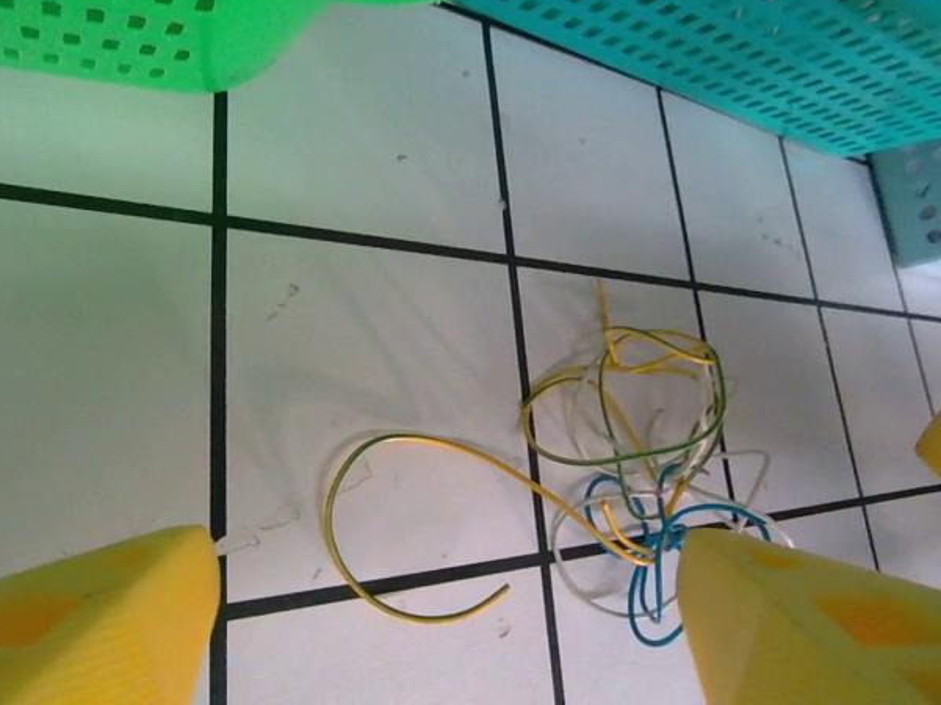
### To get rid of the part of the green basket located at (177, 22) with a single half-width crop, which side should I cut away, left or right?
left

### Is the claim 'the teal basket located at (818, 47) is not on the left side of the photo' correct?
yes

### In a 1x2 grid whose cells are indexed by decreasing x, which cell contains the green basket located at (177, 22), column 0 or column 1?
column 1

